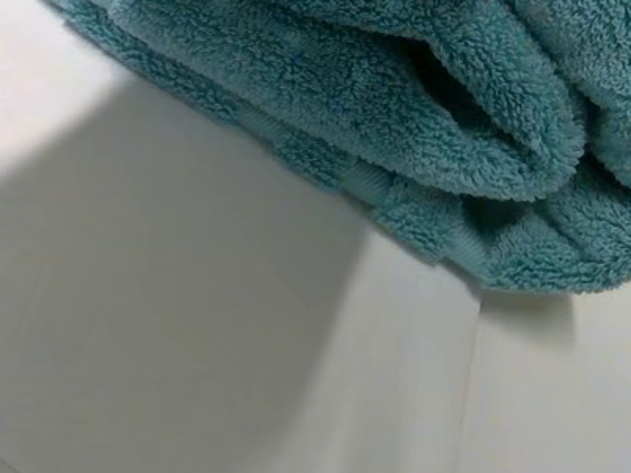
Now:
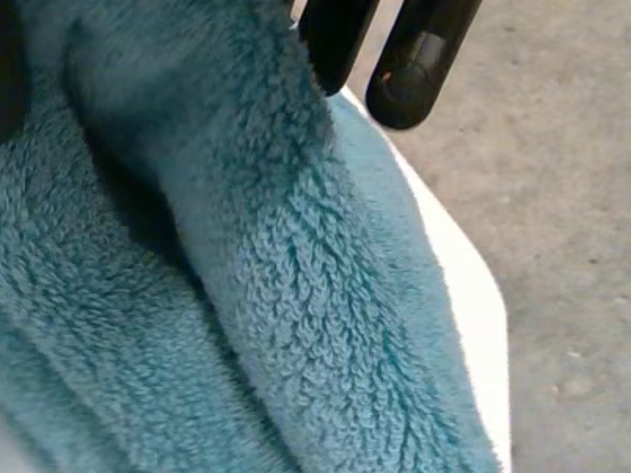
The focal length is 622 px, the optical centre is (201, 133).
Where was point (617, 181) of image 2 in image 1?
out of view
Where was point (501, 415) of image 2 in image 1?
out of view
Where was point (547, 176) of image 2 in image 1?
out of view
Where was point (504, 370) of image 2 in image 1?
out of view
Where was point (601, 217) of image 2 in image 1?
out of view
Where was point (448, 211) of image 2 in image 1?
out of view
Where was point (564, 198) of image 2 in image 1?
out of view
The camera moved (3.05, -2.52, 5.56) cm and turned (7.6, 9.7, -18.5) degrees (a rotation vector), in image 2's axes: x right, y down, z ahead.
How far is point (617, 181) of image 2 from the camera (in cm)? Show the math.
In image 1: out of view, so can't triangulate
Depth ≈ 45.8 cm
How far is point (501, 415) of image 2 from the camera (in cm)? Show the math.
In image 1: out of view, so can't triangulate
Depth ≈ 35.7 cm
